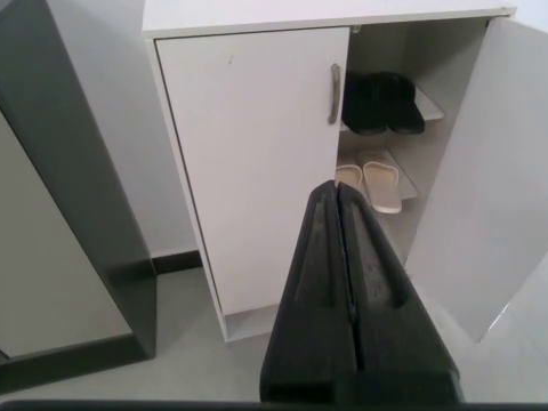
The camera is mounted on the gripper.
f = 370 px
(1) Which object, the spot at pixel (122, 219) or the spot at pixel (74, 258), has more distance to the camera?
Solution: The spot at pixel (122, 219)
(2) For this image, determine the depth of the spot at pixel (280, 277).
Solution: Roughly 0.731 metres
(3) Please tell me whether the spot at pixel (317, 63) or the spot at pixel (78, 351) is farther from the camera.
Solution: The spot at pixel (78, 351)
(4) distance from camera to the spot at pixel (5, 353)?
Solution: Roughly 0.720 metres
(5) how far is it the spot at pixel (122, 219) to the spot at pixel (280, 277)
Solution: Roughly 0.338 metres
(6) depth of the spot at pixel (413, 140)
Solution: Roughly 0.737 metres
